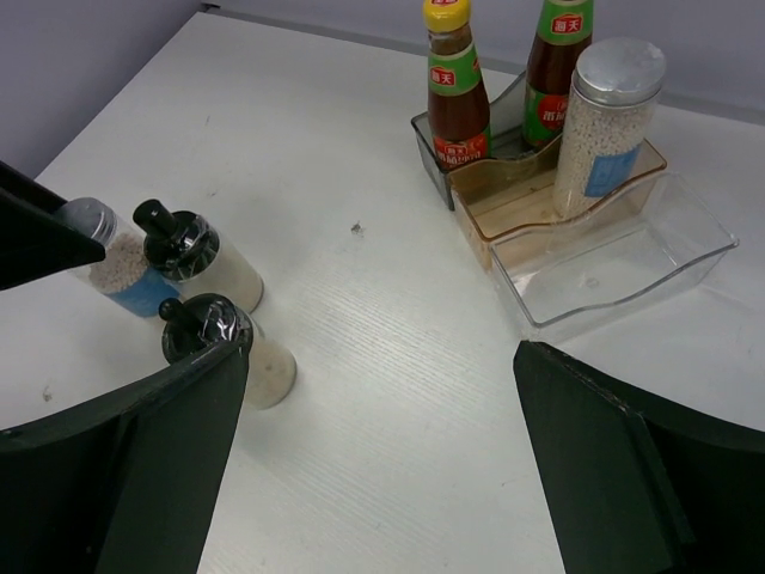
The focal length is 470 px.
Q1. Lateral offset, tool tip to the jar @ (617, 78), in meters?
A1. 0.155 meters to the right

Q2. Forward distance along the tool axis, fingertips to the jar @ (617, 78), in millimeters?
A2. 222 millimeters

